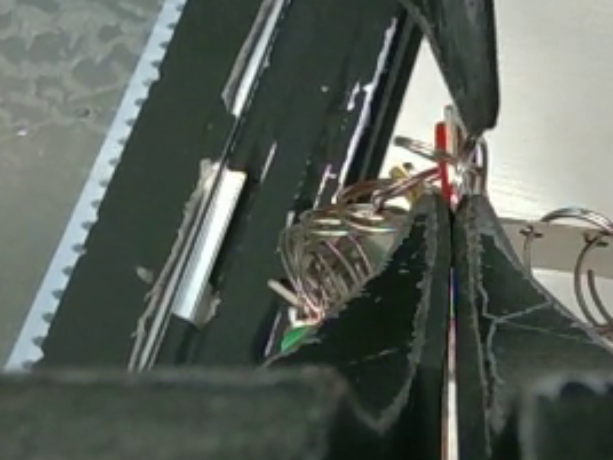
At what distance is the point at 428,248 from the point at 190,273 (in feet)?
1.016

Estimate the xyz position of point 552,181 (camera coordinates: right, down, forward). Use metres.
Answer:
(0.105, -0.020, 0.373)

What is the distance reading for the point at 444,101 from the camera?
404 millimetres

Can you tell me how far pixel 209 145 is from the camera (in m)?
0.434

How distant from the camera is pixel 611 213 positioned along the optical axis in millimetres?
360

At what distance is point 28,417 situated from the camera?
0.037m

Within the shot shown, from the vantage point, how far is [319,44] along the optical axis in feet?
1.416

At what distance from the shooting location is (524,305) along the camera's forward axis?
0.311ft

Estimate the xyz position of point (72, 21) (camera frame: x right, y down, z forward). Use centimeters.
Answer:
(-12.2, -11.1, 48.7)

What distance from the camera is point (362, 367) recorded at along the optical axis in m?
0.081

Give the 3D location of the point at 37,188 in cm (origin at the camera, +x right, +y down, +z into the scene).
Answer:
(-12.7, -2.2, 45.9)

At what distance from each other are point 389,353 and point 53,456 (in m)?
0.051

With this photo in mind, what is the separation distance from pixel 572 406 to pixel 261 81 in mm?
411

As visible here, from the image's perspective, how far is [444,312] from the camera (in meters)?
0.096

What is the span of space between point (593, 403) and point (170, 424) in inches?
0.62

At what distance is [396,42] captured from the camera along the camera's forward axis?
1.375 ft

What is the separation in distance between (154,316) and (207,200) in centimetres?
5.6
